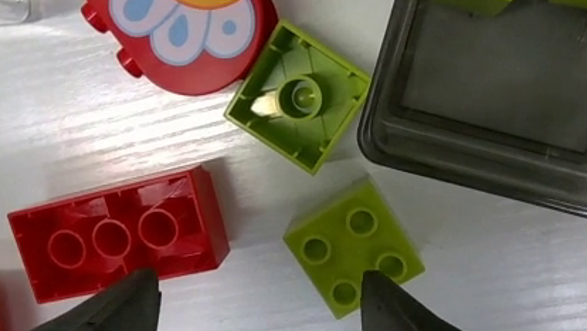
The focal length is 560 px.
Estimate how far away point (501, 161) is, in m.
0.170
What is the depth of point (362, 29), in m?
0.170
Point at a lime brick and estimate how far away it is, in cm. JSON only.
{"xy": [352, 242], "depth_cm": 17.2}
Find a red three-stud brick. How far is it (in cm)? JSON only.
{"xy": [118, 230], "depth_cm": 17.5}
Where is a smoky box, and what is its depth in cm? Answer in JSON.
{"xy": [508, 90], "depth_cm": 16.8}
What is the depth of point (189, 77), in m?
0.150
